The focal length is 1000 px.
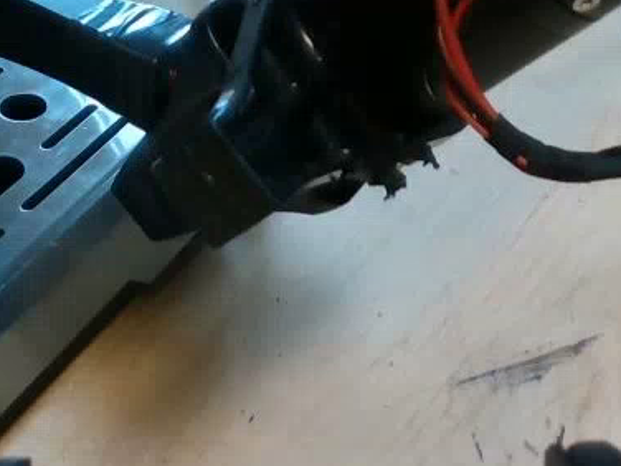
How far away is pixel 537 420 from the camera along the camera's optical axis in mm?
382

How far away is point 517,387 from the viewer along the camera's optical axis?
39.3cm

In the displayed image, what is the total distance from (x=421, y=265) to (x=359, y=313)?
43mm

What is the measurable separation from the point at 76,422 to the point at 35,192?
0.086 metres

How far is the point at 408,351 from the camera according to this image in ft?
1.322

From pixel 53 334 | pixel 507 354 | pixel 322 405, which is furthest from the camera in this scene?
pixel 507 354

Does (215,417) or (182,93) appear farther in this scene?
(215,417)

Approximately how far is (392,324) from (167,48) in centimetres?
19.0

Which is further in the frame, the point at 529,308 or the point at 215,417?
the point at 529,308

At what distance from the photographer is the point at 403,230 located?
1.501ft

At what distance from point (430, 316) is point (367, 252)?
0.045 metres

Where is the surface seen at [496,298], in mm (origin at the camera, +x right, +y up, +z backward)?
(79, -28, -430)

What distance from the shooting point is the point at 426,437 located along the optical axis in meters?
0.371

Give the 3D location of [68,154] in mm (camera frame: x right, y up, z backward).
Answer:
(-93, 30, -387)

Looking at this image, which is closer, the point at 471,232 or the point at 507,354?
the point at 507,354

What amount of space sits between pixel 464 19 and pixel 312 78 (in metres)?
0.038

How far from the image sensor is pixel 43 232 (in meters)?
0.354

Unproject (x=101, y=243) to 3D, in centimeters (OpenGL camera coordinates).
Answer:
(-7.6, -0.4, -36.5)

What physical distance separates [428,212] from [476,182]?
0.034 metres

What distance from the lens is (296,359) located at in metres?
0.395

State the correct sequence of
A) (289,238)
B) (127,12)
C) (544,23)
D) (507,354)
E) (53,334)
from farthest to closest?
(289,238)
(507,354)
(53,334)
(127,12)
(544,23)

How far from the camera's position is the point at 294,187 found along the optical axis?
0.245 m

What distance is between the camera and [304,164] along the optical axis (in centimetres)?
24.9
